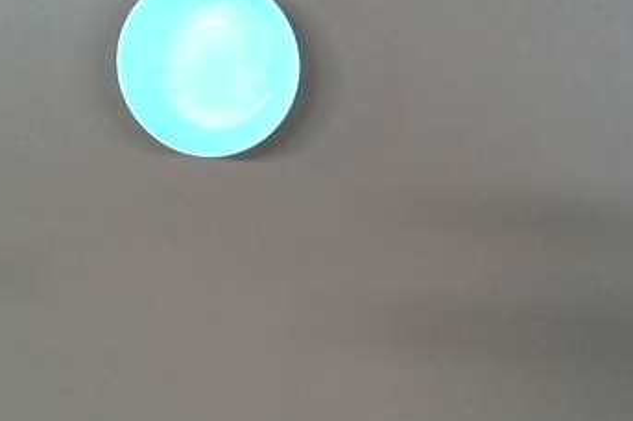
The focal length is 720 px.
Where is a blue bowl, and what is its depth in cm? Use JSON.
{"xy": [207, 61], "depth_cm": 50.4}
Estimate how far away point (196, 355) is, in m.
0.56
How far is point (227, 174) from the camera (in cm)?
52.7
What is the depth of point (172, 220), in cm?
53.6
